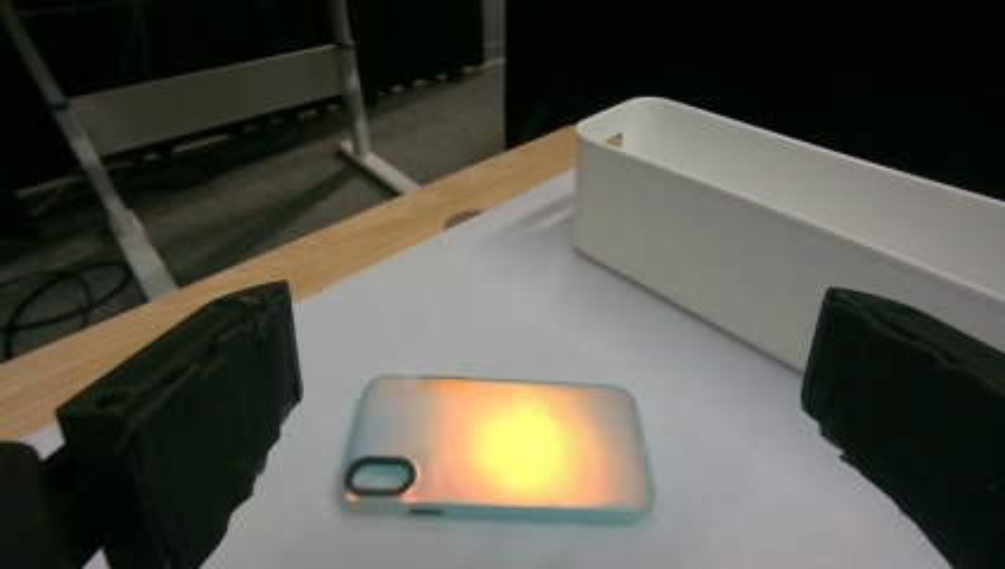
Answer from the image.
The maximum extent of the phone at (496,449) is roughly 5.7 in.
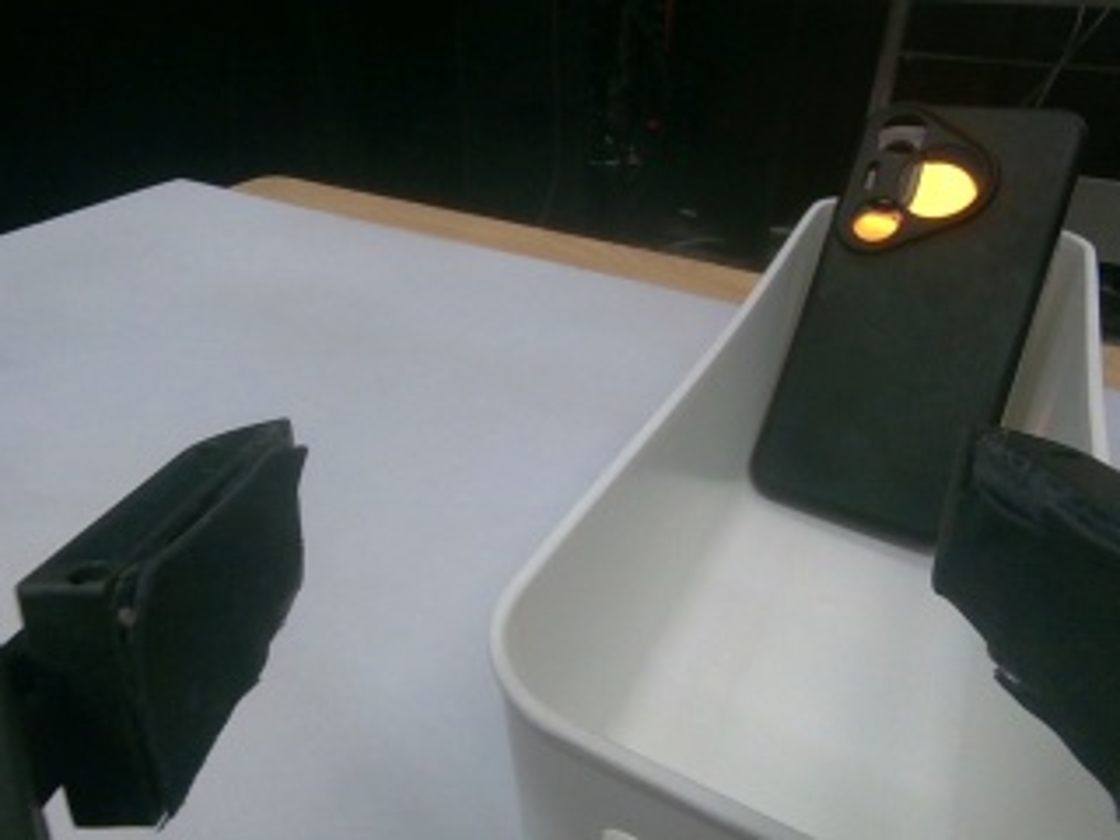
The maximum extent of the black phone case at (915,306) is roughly 6.4 in.
